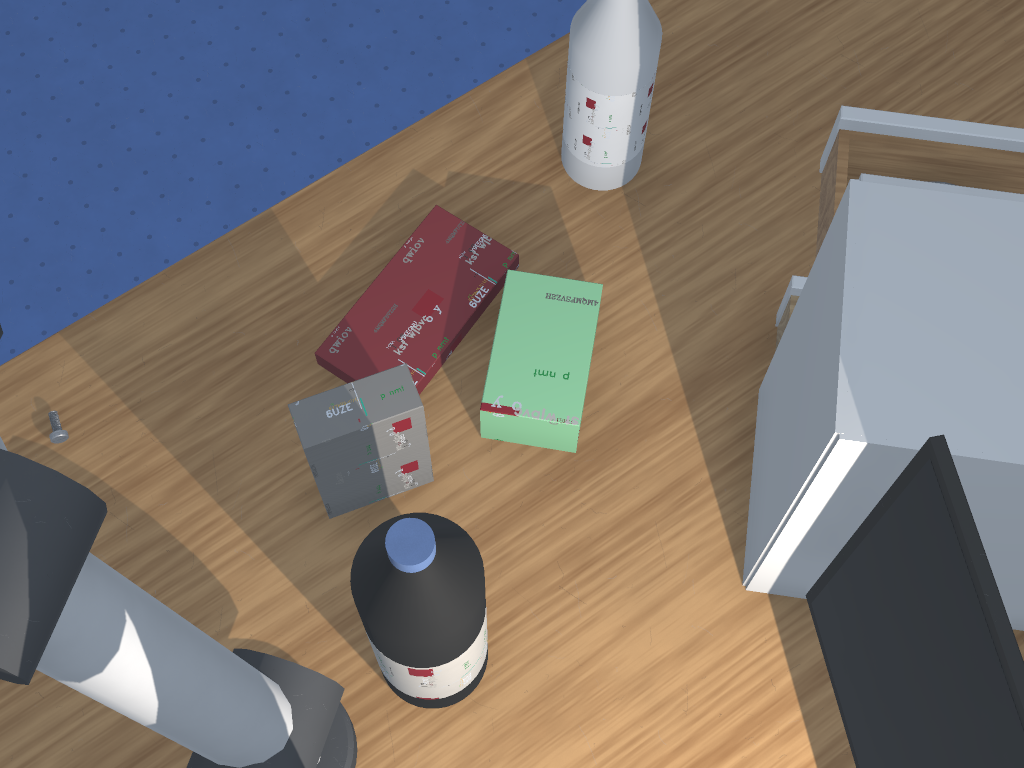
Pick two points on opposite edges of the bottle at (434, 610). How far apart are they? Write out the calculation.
True span ~ 8.4 cm
Edges: (359, 614), (485, 608)
Span in the image = sqrt((485 - 359)**2 + (614 - 608)**2) = 126 px
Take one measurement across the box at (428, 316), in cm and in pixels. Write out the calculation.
True span ~ 9.6 cm
Edges: (377, 277), (460, 341)
Span in the image = sqrt((460 - 377)**2 + (341 - 277)**2) = 105 px
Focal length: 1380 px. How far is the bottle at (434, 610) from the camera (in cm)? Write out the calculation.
Depth = focal length * true span / span in the image = 1380 * 8.4 / 126 = 92.0 cm
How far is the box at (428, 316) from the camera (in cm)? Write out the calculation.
Depth = focal length * true span / span in the image = 1380 * 9.6 / 105 = 126.2 cm
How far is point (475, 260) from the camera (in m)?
1.231
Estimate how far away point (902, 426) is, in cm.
82.4
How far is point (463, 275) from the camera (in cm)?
122.5
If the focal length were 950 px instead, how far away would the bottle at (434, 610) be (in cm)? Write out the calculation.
Depth = focal length * true span / span in the image = 950 * 8.4 / 126 = 63.3 cm
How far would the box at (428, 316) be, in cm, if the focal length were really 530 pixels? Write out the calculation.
Depth = focal length * true span / span in the image = 530 * 9.6 / 105 = 48.5 cm
